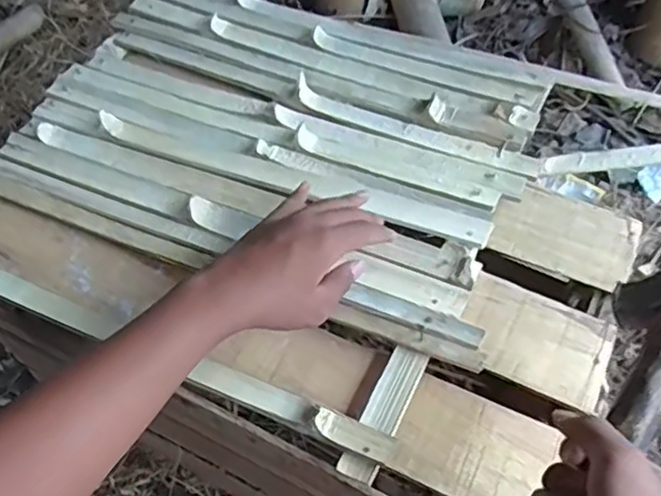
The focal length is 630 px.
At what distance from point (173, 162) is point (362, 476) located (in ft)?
1.204

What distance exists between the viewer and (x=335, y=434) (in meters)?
0.489

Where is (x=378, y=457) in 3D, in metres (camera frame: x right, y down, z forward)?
(0.036, 0.162, 0.482)

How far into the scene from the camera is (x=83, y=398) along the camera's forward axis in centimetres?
38.7

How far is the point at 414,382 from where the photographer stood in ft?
1.737

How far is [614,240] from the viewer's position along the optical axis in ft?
2.114

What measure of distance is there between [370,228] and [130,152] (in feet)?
0.931

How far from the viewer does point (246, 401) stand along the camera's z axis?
50.3 cm

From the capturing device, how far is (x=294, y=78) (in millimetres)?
723

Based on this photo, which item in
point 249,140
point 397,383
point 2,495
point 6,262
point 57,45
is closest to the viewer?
point 2,495

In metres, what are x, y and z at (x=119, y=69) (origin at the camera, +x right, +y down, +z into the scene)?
(-0.245, -0.204, 0.729)

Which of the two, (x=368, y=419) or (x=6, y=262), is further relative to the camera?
(x=6, y=262)

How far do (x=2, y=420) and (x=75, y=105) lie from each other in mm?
415

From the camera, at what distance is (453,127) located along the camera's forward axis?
0.686 m

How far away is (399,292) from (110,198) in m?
0.304

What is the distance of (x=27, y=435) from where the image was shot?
366mm

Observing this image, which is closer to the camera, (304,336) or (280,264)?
(280,264)

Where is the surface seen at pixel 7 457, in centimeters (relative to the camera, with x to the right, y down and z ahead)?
(-19.8, 12.8, 35.7)

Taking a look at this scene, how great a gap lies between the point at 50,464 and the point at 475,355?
339mm

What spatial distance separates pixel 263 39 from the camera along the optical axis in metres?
0.759

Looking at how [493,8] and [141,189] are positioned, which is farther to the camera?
[493,8]

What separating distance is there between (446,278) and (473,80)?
0.839 ft

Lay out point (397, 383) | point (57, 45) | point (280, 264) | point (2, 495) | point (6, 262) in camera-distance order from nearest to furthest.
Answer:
1. point (2, 495)
2. point (280, 264)
3. point (397, 383)
4. point (6, 262)
5. point (57, 45)
